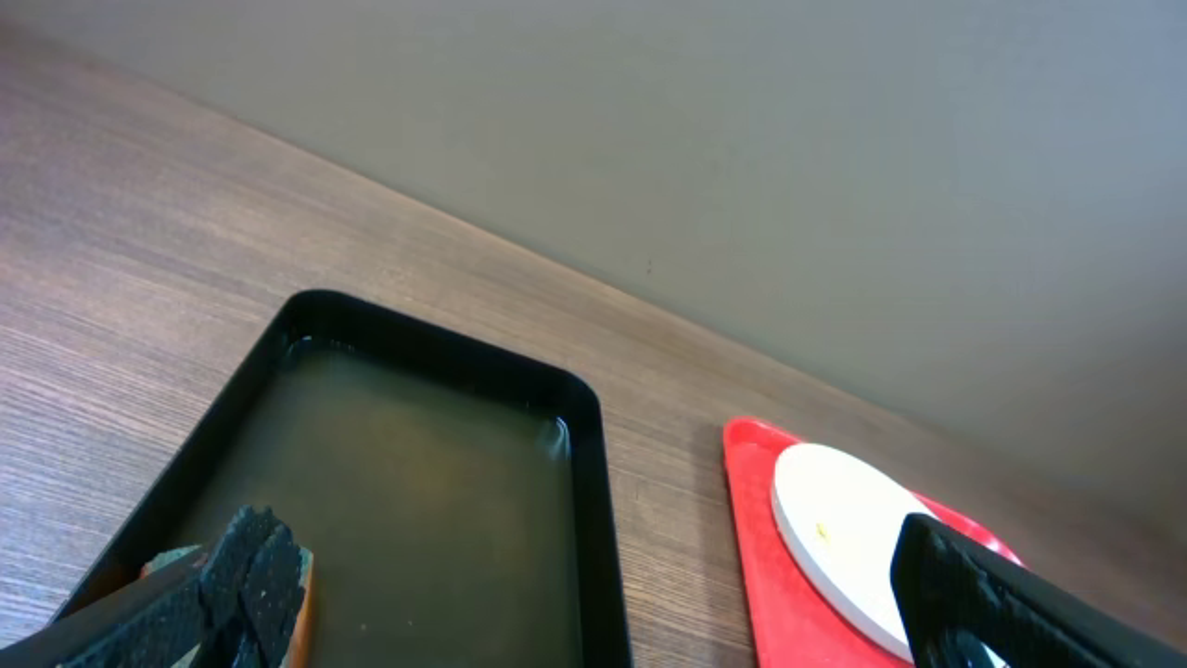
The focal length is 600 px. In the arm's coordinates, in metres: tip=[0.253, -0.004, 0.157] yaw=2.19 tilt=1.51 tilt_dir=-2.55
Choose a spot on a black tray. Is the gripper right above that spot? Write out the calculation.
Black tray: at (410, 438)
Going straight down, the gripper lands: below the picture
Gap right in the picture ≈ -0.032 m
Gap up in the picture ≈ 0.186 m
Picture right, in the arm's axes = (cos(yaw), sin(yaw)) = (cos(2.19), sin(2.19)) = (-0.580, 0.814)
Picture up, in the arm's axes = (-sin(yaw), cos(yaw)) = (-0.814, -0.580)
Move = gap right × picture right + gap up × picture up = -0.032 × (-0.580, 0.814) + 0.186 × (-0.814, -0.580) = (-0.133, -0.134) m
Target = tip + move = (0.253, -0.004) + (-0.133, -0.134) = (0.120, -0.138) m
Length of the move = √((-0.133)² + (-0.134)²) = 0.189 m
Lined up (within 0.02 m)? 0.189 ≥ 0.02, so no
